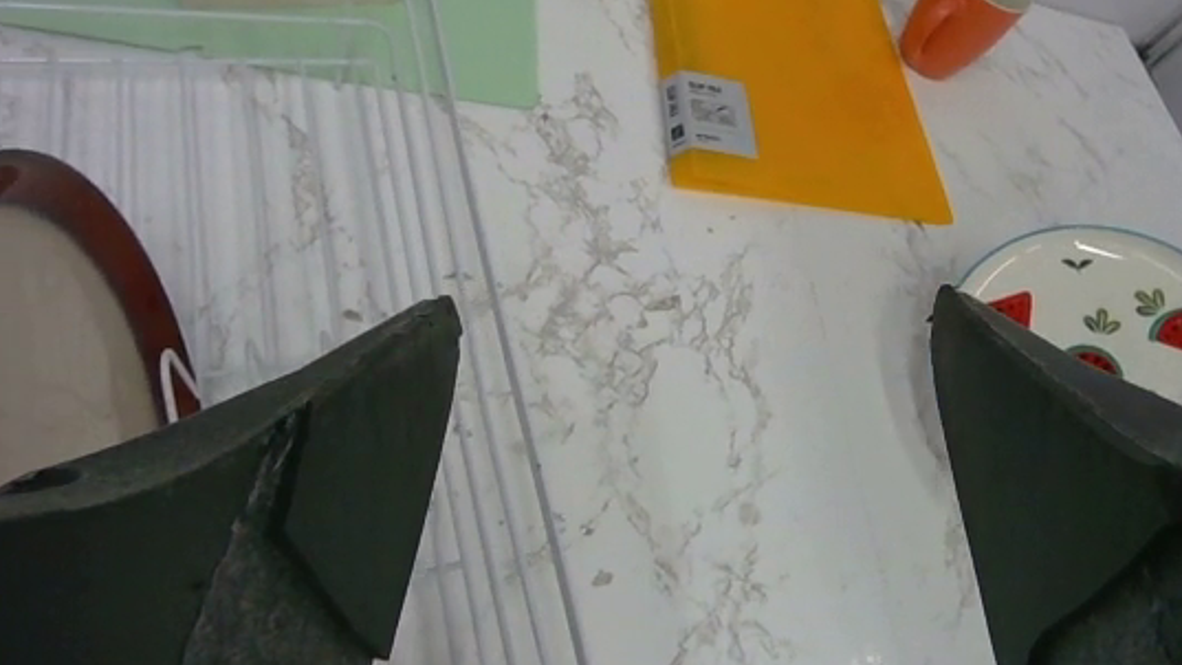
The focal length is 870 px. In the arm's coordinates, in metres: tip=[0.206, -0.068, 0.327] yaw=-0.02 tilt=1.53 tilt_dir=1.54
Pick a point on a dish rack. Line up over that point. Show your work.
Dish rack: pixel (285, 172)
Where the gripper would land: (423, 648)
Gap right in the picture: about -0.123 m
Gap up in the picture: about 0.235 m
Picture right, in the arm's axes = (cos(yaw), sin(yaw)) = (cos(-0.02), sin(-0.02)) = (1.000, -0.020)
Picture up, in the arm's axes = (-sin(yaw), cos(yaw)) = (0.020, 1.000)
Move = gap right * picture right + gap up * picture up = -0.123 * (1.000, -0.020) + 0.235 * (0.020, 1.000) = (-0.118, 0.237) m
New position = tip + move = (0.206, -0.068) + (-0.118, 0.237) = (0.088, 0.169) m
Distance to move = sqrt((-0.118)^2 + 0.237^2) = 0.265 m
Lined up to begin with (within 0.02 m)? 0.265 >= 0.02, so no
